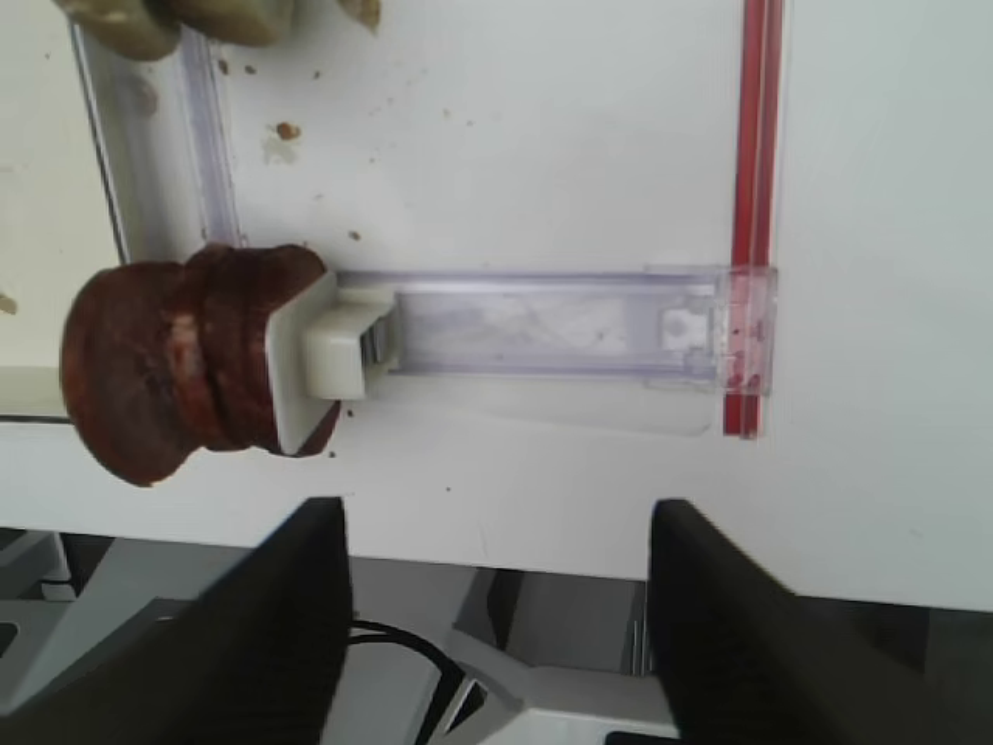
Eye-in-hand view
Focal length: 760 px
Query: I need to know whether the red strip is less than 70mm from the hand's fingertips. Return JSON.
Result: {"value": false}
